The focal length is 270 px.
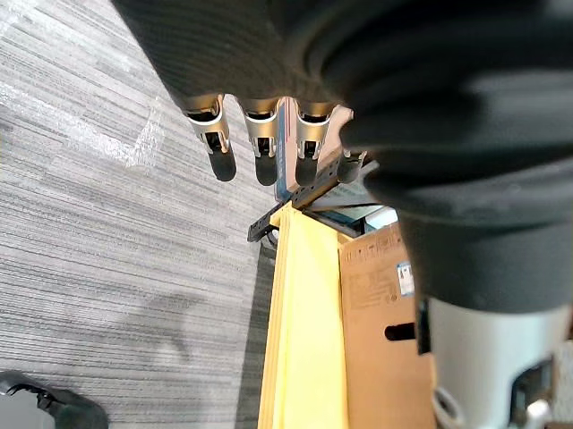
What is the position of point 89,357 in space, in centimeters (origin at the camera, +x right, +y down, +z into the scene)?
(-36.1, 23.4, 47.4)

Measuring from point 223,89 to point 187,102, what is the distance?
20 mm

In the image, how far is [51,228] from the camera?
1.661 feet

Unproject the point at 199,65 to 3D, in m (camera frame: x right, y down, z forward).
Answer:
(-0.028, -0.046, 0.079)

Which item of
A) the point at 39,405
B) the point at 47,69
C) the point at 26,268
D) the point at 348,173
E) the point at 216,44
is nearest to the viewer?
the point at 216,44

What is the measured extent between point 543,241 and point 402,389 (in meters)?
0.477

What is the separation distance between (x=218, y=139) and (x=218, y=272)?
22.42 inches

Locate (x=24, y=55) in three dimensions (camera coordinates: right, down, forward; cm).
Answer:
(-60.1, -37.4, 58.7)

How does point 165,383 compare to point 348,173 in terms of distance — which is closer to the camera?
point 348,173

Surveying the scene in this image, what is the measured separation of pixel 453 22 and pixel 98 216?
2.211 feet

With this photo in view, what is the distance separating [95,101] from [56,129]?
0.395ft

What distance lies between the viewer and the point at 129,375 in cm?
49.7

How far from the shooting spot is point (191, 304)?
60.3 cm

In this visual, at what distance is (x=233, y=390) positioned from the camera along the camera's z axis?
0.589 meters

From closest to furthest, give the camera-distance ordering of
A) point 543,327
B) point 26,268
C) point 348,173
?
point 543,327 → point 348,173 → point 26,268

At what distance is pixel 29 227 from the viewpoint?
1.599 ft

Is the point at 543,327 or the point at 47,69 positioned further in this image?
the point at 47,69

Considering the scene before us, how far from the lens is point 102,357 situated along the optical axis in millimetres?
484

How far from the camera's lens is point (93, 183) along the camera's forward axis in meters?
0.576

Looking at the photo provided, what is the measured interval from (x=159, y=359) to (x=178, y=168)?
45.2cm

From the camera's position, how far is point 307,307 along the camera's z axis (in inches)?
21.01

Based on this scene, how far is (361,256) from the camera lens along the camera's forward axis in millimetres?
592
